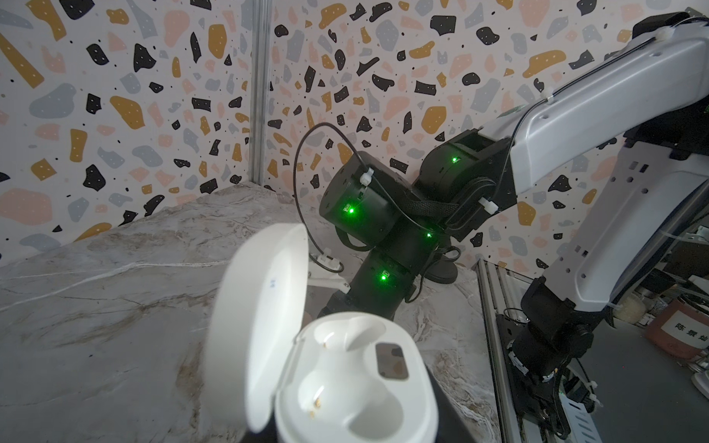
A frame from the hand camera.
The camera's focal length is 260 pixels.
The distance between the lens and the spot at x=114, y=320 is 33.1 centimeters.
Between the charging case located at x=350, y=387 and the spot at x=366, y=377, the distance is 0.5 centimeters.
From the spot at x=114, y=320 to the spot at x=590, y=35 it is 92.5 centimeters.
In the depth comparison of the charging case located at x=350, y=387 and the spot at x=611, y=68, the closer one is the charging case located at x=350, y=387.
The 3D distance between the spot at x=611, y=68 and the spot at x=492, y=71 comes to 41.2 centimeters.
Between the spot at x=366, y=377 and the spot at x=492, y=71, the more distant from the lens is the spot at x=492, y=71.
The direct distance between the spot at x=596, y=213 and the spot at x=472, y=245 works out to 40.6 centimeters.
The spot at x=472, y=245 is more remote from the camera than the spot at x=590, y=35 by 20.0 centimeters.
